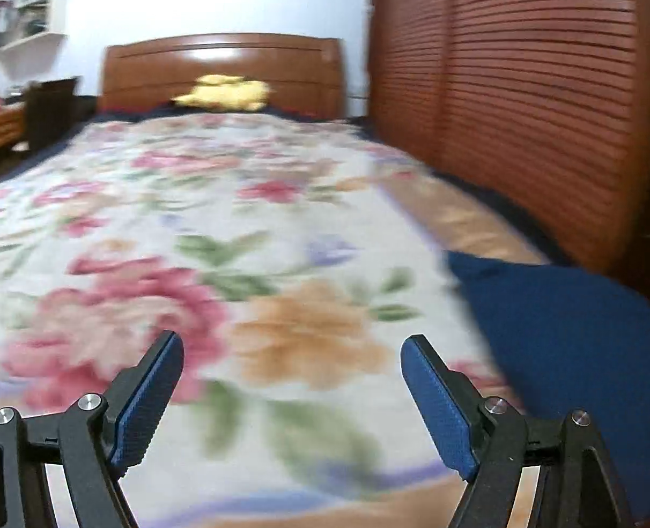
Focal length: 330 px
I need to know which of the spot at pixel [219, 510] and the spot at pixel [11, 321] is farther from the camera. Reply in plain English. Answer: Between the spot at pixel [219, 510] and the spot at pixel [11, 321], the one lying at greater depth is the spot at pixel [11, 321].
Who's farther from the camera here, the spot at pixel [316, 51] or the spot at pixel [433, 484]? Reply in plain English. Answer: From the camera's viewpoint, the farther of the spot at pixel [316, 51] and the spot at pixel [433, 484] is the spot at pixel [316, 51].
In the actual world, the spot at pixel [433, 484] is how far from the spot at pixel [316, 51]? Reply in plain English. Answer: The segment joining the spot at pixel [433, 484] and the spot at pixel [316, 51] has a length of 2.005m.
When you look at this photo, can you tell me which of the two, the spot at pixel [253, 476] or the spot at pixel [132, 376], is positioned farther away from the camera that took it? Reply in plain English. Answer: Of the spot at pixel [253, 476] and the spot at pixel [132, 376], the one with the larger depth is the spot at pixel [253, 476].
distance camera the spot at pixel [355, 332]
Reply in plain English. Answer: The camera is separated from the spot at pixel [355, 332] by 0.339m.
